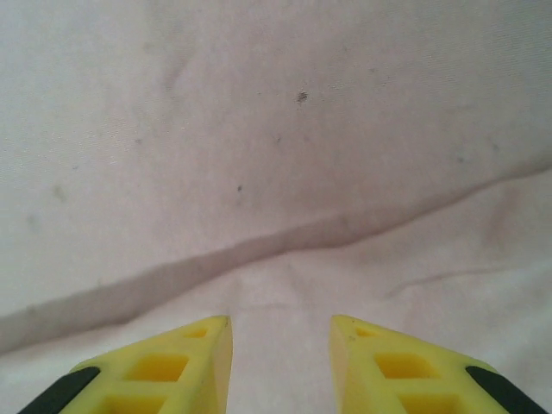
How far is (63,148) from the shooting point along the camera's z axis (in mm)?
149

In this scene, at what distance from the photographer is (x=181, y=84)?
137mm

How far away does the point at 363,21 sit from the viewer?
12.2cm

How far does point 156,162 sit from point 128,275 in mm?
52

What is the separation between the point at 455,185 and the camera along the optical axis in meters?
0.121

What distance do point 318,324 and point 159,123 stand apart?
0.344 ft

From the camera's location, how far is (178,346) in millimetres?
72

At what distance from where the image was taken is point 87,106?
5.72 inches

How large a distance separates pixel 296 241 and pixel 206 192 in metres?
0.042

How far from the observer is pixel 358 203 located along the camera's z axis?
128mm

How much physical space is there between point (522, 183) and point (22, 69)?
0.209 meters

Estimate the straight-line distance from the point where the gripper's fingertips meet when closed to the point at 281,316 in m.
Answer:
0.044

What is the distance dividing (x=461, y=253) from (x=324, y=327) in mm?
59

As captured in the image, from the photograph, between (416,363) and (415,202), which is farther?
(415,202)

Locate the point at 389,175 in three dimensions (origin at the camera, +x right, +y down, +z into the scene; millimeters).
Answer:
(41, -11, 125)

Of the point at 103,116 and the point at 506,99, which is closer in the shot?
the point at 506,99

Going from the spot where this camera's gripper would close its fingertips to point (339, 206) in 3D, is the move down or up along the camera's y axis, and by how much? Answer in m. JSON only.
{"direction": "up", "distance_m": 0.034}

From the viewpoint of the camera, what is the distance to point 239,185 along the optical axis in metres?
0.135

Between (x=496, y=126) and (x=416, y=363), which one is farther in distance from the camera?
(x=496, y=126)

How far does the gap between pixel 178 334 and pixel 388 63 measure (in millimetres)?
112

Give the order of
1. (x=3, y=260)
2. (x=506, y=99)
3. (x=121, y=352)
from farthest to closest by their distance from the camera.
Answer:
(x=3, y=260) > (x=506, y=99) > (x=121, y=352)

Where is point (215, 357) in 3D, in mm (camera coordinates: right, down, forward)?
(-14, 33, 72)

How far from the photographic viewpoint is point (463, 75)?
0.117 meters

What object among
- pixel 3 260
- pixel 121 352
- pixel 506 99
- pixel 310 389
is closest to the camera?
pixel 121 352

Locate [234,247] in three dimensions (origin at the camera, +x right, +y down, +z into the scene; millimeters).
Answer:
(-19, 18, 138)

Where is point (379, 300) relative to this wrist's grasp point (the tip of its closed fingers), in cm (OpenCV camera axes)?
(3.8, 0.2, 3.6)

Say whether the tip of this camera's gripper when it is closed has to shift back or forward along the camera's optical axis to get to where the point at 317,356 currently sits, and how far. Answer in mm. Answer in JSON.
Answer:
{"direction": "forward", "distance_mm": 42}
